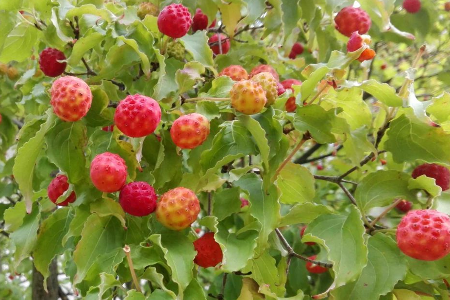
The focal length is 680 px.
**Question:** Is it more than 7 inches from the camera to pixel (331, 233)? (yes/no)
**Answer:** yes

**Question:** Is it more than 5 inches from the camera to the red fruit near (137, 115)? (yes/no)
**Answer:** yes

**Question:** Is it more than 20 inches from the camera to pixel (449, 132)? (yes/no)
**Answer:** no

